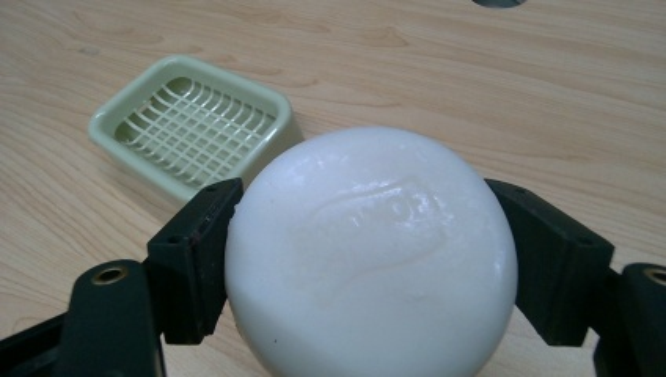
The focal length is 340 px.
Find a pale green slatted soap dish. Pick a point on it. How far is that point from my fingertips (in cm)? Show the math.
Where the fingertips would meet: pixel (359, 214), depth ≈ 11.2 cm
Pale green slatted soap dish: pixel (195, 126), depth ≈ 22.4 cm
Ahead = object depth − fingertip depth = 22.4 − 11.2 = 11.2 cm
Right of the fingertips ≈ -9.9 cm
Down from the fingertips ≈ -5.0 cm
Straight-line distance = √(ahead² + right² + down²) = √(11.2² + (-9.9)² + (-5.0)²) = 15.8 cm
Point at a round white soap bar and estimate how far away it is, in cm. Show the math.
Position in the image: (371, 272)
Opposite edges: (226, 252), (514, 252)
Size in pixels = 514 − 226 = 288 px
Real size ≈ 6.4 cm
Depth = focal length × real size ÷ size in pixels = 340 × 6.4 ÷ 288 = 7.6 cm
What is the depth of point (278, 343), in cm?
6.8
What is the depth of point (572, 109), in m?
0.21
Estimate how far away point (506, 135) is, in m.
0.21
